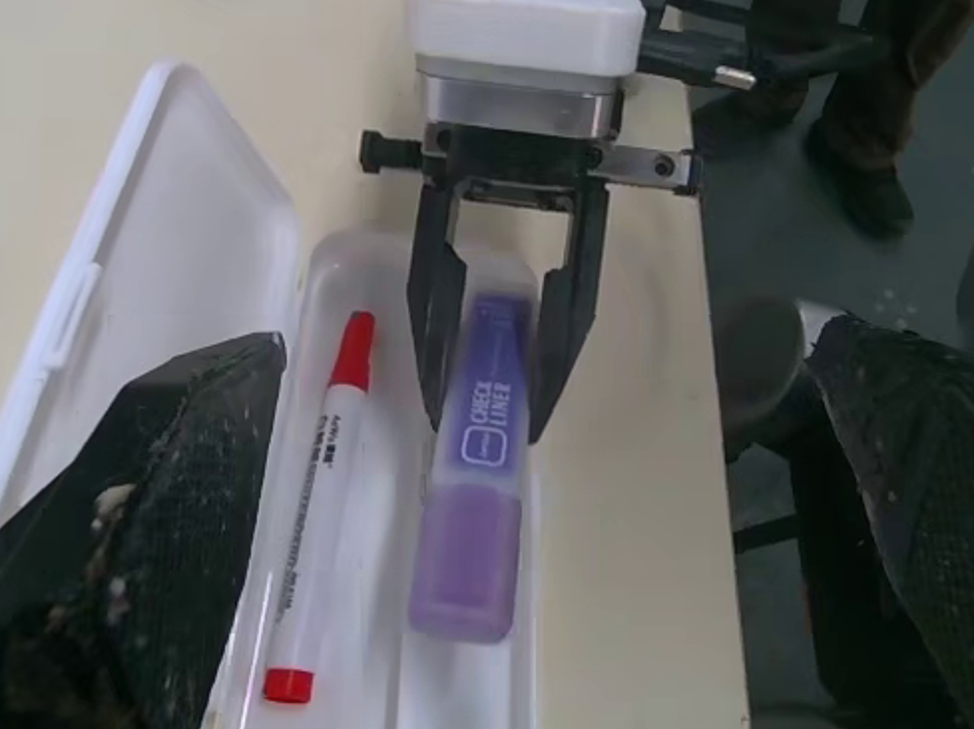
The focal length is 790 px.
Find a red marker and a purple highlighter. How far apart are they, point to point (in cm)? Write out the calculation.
Red marker: at (305, 596), depth ≈ 23.1 cm
Purple highlighter: at (471, 530), depth ≈ 23.1 cm
Gap across the image ≈ 5.3 cm
Depth gap = 23.1 - 23.1 = 0.0 cm
Total distance = √(gap across the image² + depth gap²) = √(5.3² + 0.0²) = 5.3 cm
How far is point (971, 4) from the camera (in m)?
1.010
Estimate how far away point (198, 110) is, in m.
0.235
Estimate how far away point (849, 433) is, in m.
0.092
